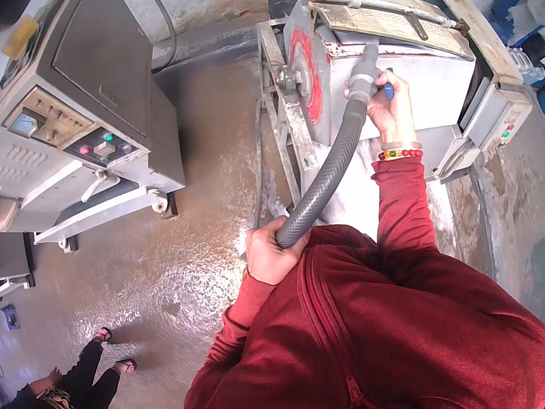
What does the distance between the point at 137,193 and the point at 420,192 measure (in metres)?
1.159

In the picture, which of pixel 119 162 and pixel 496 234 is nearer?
pixel 119 162

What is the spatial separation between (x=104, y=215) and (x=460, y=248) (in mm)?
2375

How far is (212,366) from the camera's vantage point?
30.7 cm

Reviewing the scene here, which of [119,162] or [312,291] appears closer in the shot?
[312,291]

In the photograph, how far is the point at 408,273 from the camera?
0.271m

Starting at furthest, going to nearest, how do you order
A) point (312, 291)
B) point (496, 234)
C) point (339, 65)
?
point (496, 234) → point (339, 65) → point (312, 291)

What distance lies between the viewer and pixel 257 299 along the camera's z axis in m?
0.318

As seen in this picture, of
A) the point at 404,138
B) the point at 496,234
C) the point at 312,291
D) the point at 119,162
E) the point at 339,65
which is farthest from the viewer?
the point at 496,234

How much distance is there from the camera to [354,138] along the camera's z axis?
281mm

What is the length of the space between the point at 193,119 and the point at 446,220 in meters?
1.788

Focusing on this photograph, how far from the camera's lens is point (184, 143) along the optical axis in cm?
145.7

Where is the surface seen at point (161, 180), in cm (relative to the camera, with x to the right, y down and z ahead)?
(-50.7, -11.2, 103.2)

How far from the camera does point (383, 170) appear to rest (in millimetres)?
332

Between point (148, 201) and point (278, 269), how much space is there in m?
1.180

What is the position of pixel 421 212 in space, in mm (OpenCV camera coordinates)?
(207, 10, 299)

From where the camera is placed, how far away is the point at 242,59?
5.047 feet

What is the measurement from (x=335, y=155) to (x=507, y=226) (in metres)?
1.899

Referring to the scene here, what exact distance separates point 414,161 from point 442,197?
1364mm

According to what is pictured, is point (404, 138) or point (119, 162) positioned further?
point (119, 162)

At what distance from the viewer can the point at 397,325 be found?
0.165 m

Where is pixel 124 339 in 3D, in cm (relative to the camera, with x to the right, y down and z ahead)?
(-108.8, 91.5, 131.3)

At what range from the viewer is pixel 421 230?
0.964 feet
